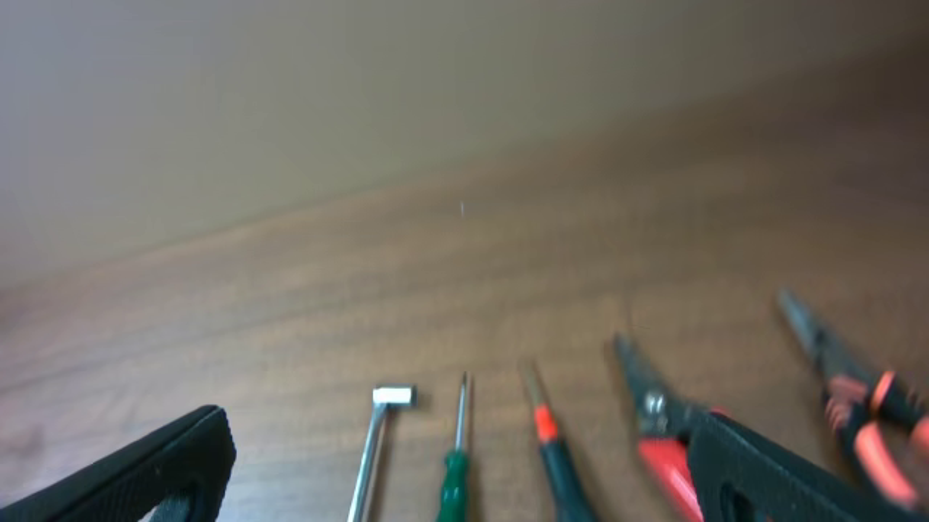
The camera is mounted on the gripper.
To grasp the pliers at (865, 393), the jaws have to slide right.
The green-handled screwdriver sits 19.6 cm from the gripper's fingertips.
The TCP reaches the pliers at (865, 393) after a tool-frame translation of 21.2 cm right, 9.4 cm down and 12.3 cm forward.
